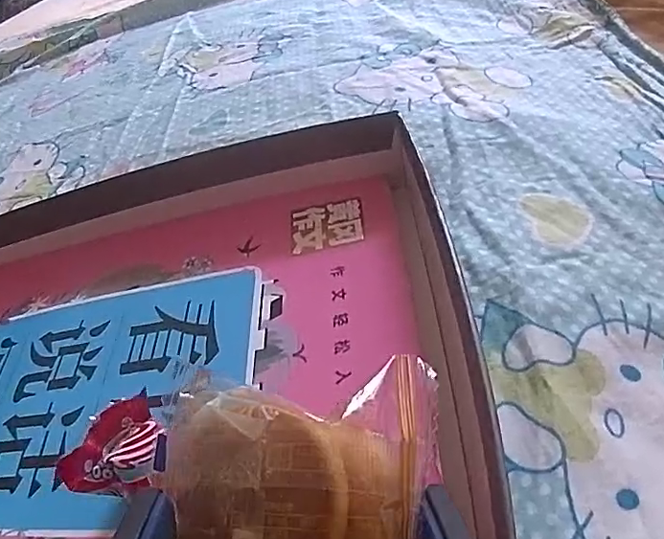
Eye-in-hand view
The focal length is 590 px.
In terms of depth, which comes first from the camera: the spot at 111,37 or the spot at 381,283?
The spot at 381,283.
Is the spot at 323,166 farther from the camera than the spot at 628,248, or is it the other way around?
The spot at 323,166.
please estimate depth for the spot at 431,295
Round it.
19 cm.
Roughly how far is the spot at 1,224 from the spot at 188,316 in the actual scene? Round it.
14 cm.
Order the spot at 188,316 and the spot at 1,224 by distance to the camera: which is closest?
The spot at 188,316.
